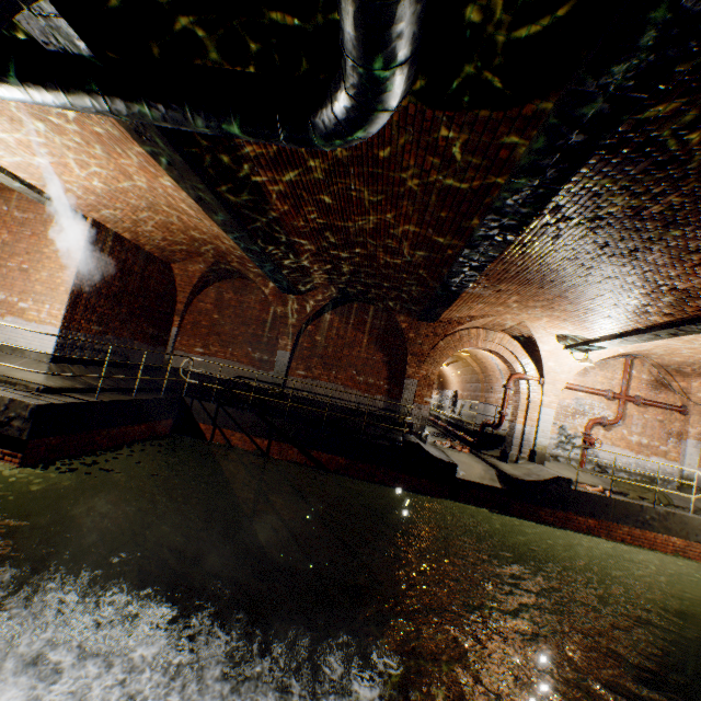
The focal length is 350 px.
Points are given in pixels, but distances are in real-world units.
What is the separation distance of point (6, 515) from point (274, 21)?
8.88 metres

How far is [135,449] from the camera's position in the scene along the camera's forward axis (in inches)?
382

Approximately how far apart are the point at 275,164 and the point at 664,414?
1530 centimetres

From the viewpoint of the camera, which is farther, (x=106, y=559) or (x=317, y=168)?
(x=106, y=559)

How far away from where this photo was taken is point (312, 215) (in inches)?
277

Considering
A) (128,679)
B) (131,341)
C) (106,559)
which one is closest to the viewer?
(128,679)

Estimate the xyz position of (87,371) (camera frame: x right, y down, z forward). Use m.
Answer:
(-7.37, 0.60, 9.81)

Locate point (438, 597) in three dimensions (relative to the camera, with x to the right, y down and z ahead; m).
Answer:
(2.67, 7.48, 10.61)

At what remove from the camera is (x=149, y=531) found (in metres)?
11.0

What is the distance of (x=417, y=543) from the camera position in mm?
10625

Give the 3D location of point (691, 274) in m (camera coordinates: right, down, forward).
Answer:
(5.81, -1.30, 5.96)

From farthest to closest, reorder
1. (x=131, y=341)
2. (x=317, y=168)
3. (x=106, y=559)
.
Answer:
(x=131, y=341)
(x=106, y=559)
(x=317, y=168)

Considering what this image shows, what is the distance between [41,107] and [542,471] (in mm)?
14476

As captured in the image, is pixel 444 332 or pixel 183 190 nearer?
pixel 183 190

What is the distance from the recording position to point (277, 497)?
11.0 meters

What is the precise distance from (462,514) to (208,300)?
12.1 metres

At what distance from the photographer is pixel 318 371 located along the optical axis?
44.7ft

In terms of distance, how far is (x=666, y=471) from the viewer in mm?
12430

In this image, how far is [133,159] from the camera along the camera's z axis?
6.22m

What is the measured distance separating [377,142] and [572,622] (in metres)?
13.4

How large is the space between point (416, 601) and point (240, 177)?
1187 cm

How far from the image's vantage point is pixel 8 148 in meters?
6.70

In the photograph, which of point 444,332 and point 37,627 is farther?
point 444,332
